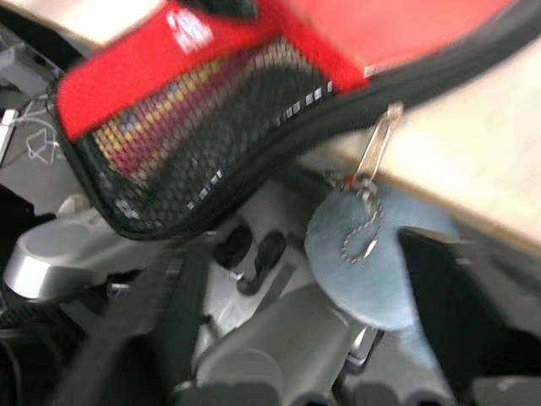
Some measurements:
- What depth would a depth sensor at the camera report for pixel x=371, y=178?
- 15.7 cm, roughly.
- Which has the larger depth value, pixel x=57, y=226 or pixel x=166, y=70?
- Probably pixel x=57, y=226.
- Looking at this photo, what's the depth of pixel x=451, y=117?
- Pixel x=451, y=117 sits about 14.5 cm away.
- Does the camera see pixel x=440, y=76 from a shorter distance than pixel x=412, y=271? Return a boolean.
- false
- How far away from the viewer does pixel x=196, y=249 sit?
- About 8.7 cm from the camera.
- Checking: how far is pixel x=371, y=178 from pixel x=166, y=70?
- That's roughly 12.1 cm.
